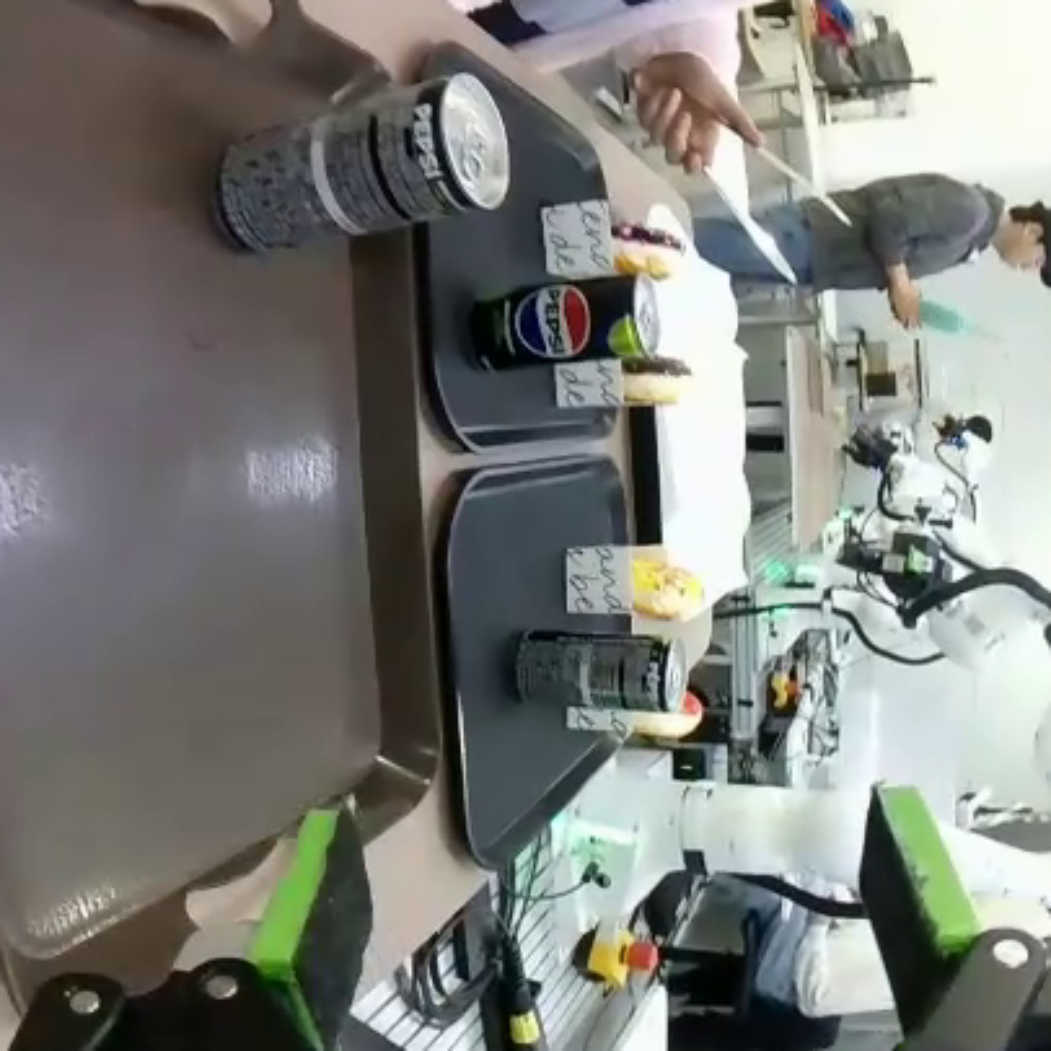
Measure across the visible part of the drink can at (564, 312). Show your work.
Actual size ≈ 4.6 cm
Edges: (562, 284), (569, 361)
Size in pixels = √((569 − 562)² + (361 − 284)²) = 77 px
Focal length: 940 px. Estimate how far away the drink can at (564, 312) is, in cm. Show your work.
Distance = focal length × actual size ÷ size in pixels = 940 × 4.6 ÷ 77 = 56.2 cm
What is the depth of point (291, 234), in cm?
36.8
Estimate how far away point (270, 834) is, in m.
0.42
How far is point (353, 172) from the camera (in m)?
0.34
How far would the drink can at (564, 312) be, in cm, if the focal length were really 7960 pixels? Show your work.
Distance = focal length × actual size ÷ size in pixels = 7960 × 4.6 ÷ 77 = 475.5 cm
